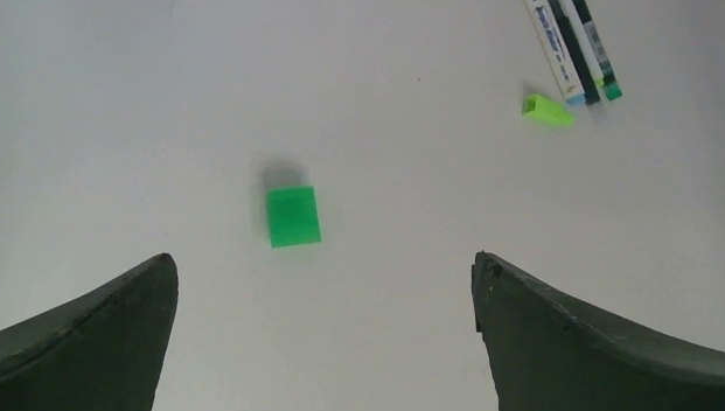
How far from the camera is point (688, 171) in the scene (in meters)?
0.409

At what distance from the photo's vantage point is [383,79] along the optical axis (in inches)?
11.81

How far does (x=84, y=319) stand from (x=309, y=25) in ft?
0.749

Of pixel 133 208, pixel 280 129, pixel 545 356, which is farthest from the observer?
pixel 280 129

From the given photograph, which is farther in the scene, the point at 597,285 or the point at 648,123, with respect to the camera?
the point at 648,123

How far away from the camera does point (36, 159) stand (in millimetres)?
220

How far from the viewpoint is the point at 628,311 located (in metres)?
0.368

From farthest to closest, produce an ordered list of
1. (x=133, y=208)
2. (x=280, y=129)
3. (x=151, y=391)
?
(x=280, y=129) > (x=133, y=208) > (x=151, y=391)

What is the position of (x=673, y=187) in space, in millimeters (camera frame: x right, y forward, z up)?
(238, 400, 14)

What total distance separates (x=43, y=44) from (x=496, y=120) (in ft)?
0.856

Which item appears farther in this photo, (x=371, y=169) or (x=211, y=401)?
(x=371, y=169)

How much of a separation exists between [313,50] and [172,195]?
0.113m

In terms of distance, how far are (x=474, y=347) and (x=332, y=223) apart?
119 mm

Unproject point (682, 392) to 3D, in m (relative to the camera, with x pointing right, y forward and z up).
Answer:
(0.039, 0.064, -0.023)

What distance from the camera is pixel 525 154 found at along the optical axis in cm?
34.1

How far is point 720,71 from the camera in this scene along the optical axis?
438mm

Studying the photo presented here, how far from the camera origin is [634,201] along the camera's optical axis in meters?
0.380

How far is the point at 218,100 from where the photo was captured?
25.7cm

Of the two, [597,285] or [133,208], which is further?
[597,285]

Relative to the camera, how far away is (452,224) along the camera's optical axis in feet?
1.022

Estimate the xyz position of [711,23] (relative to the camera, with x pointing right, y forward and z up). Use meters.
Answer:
(0.292, 0.438, 0.153)

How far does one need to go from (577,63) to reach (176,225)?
290 millimetres

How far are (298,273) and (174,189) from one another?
3.06 inches
